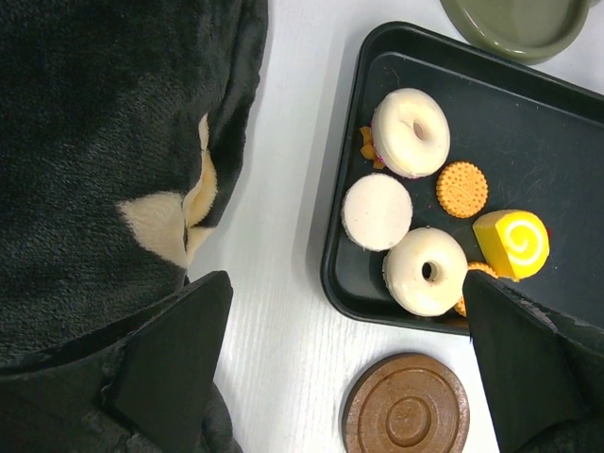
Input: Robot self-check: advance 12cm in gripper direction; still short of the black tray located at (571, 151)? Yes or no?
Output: Yes
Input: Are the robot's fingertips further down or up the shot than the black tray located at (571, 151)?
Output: Down
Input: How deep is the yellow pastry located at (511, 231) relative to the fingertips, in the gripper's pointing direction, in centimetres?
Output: 12.9cm
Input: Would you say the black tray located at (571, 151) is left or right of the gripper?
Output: Right
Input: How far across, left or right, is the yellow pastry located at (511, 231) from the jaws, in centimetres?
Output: 13.4cm right
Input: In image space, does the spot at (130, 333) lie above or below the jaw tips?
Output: Below
